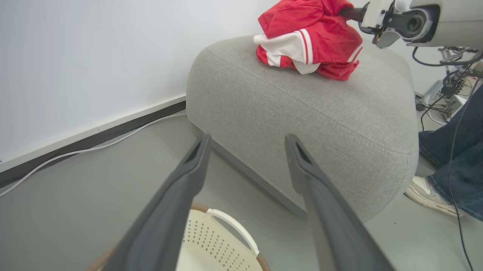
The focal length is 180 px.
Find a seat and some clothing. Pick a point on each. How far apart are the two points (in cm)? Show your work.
Seat: pixel (302, 113), depth ≈ 33.4 cm
Clothing: pixel (317, 37), depth ≈ 31.9 cm
Offset in the image plane ≈ 13.5 cm
Depth offset = 33.4 - 31.9 = 1.5 cm
Total distance = √(offset in the image plane² + depth offset²) = √(13.5² + 1.5²) = 13.6 cm
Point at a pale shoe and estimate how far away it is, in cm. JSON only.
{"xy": [426, 190], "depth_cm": 57.8}
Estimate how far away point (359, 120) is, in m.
0.311
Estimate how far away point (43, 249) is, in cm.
30.5
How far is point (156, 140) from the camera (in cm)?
56.2
